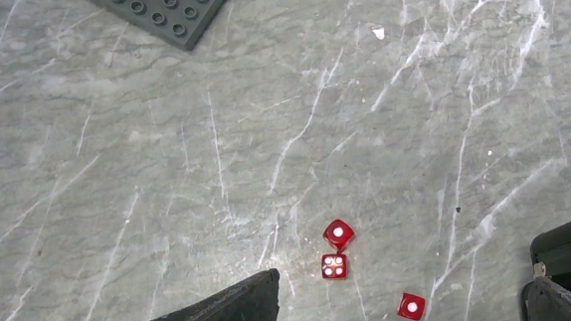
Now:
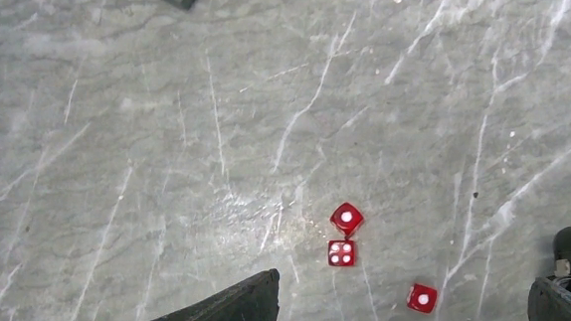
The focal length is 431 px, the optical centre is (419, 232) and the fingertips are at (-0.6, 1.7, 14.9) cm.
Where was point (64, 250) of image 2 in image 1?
[73, 272]
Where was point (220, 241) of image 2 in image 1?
[220, 259]
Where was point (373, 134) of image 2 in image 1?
[361, 157]
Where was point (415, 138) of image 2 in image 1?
[400, 159]
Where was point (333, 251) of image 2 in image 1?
[326, 265]
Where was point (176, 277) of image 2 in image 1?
[179, 294]
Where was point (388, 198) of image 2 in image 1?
[376, 214]
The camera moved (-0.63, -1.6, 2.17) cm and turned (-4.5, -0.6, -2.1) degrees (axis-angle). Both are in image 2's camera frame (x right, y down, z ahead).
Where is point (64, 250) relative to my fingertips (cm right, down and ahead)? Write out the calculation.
Match in image 1: (73, 272)
Lens distortion: small
Without the rotation = (73, 272) rotated by (4.5, 0.6, 2.1) degrees = (81, 225)
Shift in y = 225 - 250 = -25 px
Pixels from centre = 225 - 232 = -7 px
Depth = (focal length * move down - pixels from centre * move ahead) / shift = (431 * (-1.6) - (-7) * 2.17) / (-25) = (-689.6 - (-15.19)) / (-25) = -674.41 / (-25) = 27.0 cm
Right of the camera ≈ -22.6 cm
Down from the camera ≈ 1.2 cm
Offset = (right, down, depth) - fingertips = (-22.6, 1.2, 27.0) - (-0.6, 1.7, 14.9) = (-22.0, -0.5, 12.1) cm
Would the fingertips close on that exact spot? no
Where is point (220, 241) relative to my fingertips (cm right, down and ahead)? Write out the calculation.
Match in image 1: (220, 259)
Lens distortion: small
Without the rotation = (220, 259) rotated by (4.5, 0.6, 2.1) degrees = (225, 218)
Shift in y = 218 - 241 = -23 px
Pixels from centre = 218 - 232 = -14 px
Depth = (focal length * move down - pixels from centre * move ahead) / shift = (431 * (-1.6) - (-14) * 2.17) / (-23) = (-689.6 - (-30.38)) / (-23) = -659.22 / (-23) = 28.7 cm
Right of the camera = (x - centre x) * depth / focal length = (220 - 419) * 28.7 / 431 = -13.3 cm
Down from the camera = (y - centre y) * depth / focal length = (241 - 232) * 28.7 / 431 = 0.6 cm
Offset = (right, down, depth) - fingertips = (-13.3, 0.6, 28.7) - (-0.6, 1.7, 14.9) = (-12.7, -1.1, 13.8) cm
Would the fingertips close on that exact spot? no
